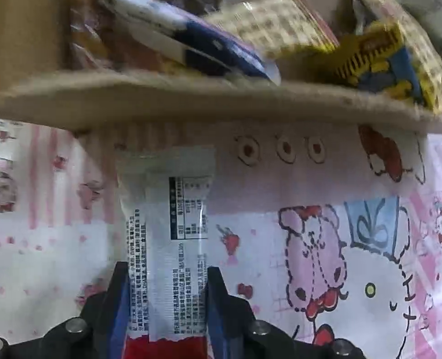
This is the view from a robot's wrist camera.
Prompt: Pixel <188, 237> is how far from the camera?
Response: 109 mm.

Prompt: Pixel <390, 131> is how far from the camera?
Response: 183 mm.

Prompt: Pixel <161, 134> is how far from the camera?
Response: 140 mm.

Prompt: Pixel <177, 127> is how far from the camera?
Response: 143 mm.

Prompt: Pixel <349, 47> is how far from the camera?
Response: 120 mm.

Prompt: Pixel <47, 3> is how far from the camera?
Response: 85 mm.

